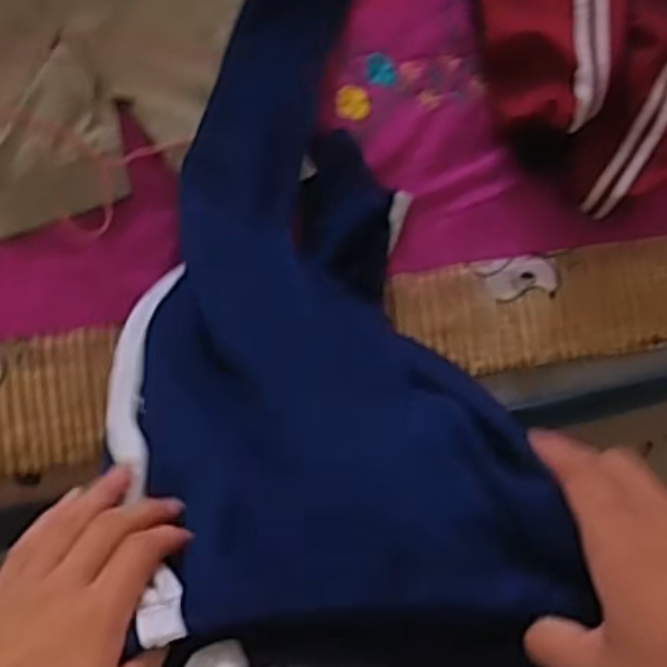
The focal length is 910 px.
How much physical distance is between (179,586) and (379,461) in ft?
0.416

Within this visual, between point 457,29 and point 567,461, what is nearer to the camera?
point 567,461

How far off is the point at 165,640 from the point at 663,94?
2.691ft

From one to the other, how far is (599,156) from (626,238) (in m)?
0.102

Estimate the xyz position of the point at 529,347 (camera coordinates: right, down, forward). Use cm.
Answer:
(22.1, 1.6, 102.8)

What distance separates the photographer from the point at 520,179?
101.1 cm

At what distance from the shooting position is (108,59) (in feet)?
3.014

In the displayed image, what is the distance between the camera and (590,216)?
1.012 m

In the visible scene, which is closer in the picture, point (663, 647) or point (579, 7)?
point (663, 647)

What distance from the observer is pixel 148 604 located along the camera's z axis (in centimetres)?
44.0

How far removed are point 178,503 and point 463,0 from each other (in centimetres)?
72.5

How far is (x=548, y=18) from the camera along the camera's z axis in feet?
3.227

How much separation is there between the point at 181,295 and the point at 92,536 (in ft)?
1.074

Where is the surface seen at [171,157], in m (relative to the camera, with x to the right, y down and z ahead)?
(-0.165, -0.179, 0.925)

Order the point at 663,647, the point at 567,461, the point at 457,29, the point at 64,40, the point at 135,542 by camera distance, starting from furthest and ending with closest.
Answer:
the point at 457,29, the point at 64,40, the point at 135,542, the point at 567,461, the point at 663,647

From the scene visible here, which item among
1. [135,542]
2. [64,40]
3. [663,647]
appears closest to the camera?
[663,647]

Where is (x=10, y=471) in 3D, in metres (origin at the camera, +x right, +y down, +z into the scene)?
(-0.329, 0.140, 0.917)

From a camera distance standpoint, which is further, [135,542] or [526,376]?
[526,376]

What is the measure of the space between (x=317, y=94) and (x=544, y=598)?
26.68 inches

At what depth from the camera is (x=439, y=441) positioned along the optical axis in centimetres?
48.8

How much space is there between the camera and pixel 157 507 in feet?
1.637

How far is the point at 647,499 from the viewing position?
391 millimetres

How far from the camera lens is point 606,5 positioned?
971 mm
